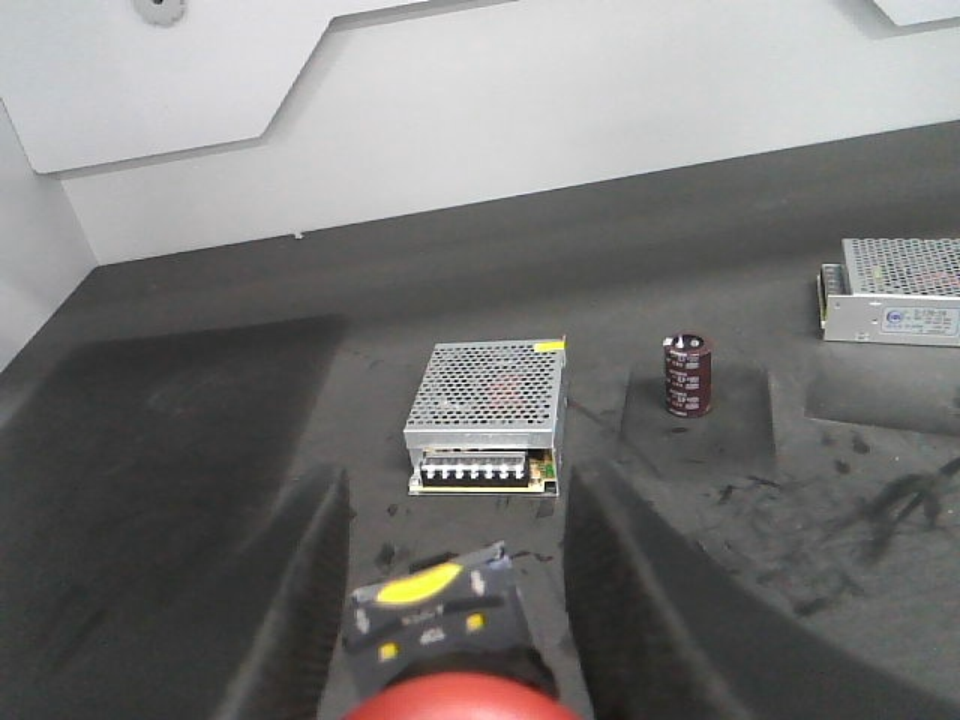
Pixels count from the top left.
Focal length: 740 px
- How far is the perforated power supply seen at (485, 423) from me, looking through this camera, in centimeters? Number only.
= 46.5
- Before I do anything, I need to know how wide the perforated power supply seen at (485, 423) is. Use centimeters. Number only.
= 9.9
